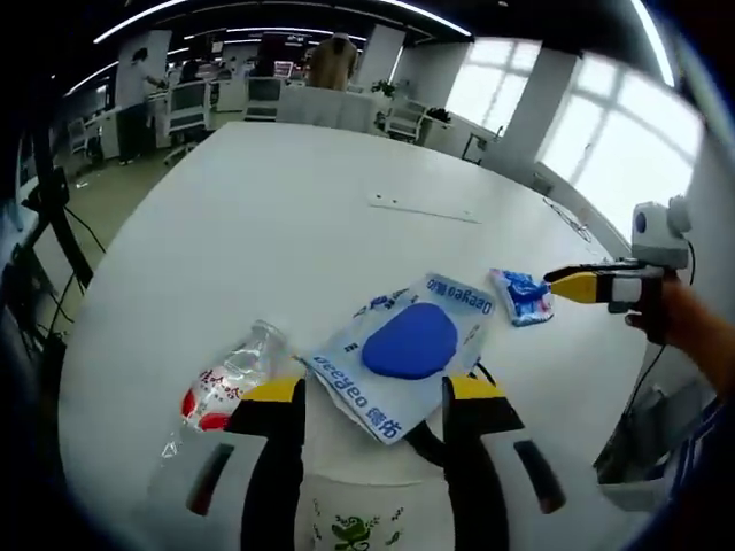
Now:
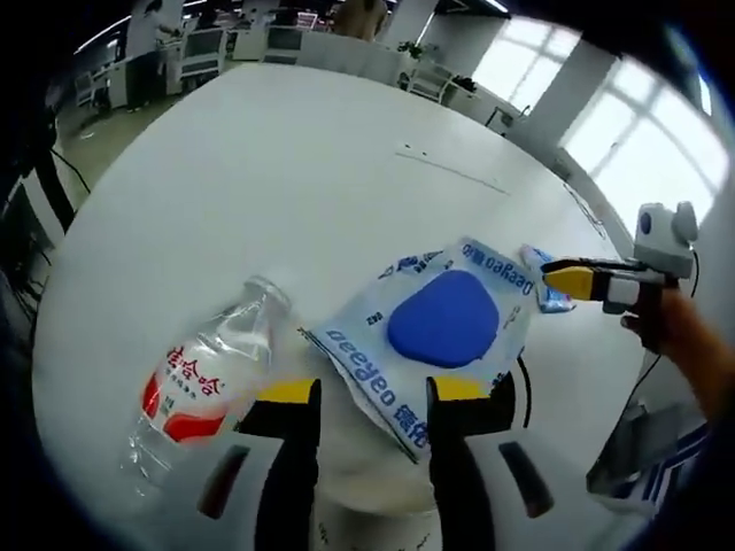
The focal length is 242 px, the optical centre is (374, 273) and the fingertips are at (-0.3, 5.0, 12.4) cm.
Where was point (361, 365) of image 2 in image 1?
[339, 378]
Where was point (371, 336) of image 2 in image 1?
[349, 360]
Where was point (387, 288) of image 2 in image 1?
[361, 324]
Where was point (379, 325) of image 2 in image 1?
[355, 352]
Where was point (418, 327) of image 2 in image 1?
[387, 350]
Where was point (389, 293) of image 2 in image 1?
[363, 327]
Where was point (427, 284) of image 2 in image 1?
[395, 317]
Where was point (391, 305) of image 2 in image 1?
[364, 337]
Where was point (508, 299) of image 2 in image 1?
[468, 319]
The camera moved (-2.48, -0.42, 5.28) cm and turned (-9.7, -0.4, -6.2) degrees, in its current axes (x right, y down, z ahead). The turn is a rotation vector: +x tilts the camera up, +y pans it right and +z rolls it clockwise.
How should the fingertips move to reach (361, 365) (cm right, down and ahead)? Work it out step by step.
Same point in image 1: (339, 378)
Lens distortion: too large to triangulate
Estimated depth ≈ 13.0 cm
Right of the camera ≈ -0.7 cm
Down from the camera ≈ 5.2 cm
From the fingertips = (right, down, depth) − fingertips = (-0.7, 5.2, 13.0) − (-0.3, 5.0, 12.4) = (-0.4, 0.2, 0.6) cm
Between the fingers? maybe
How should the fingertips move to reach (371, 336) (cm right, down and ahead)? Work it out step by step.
Same point in image 1: (349, 360)
Lens distortion: too large to triangulate
Estimated depth ≈ 15.9 cm
Right of the camera ≈ -0.2 cm
Down from the camera ≈ 4.3 cm
From the fingertips = (right, down, depth) − fingertips = (-0.2, 4.3, 15.9) − (-0.3, 5.0, 12.4) = (0.1, -0.7, 3.5) cm
Between the fingers? no
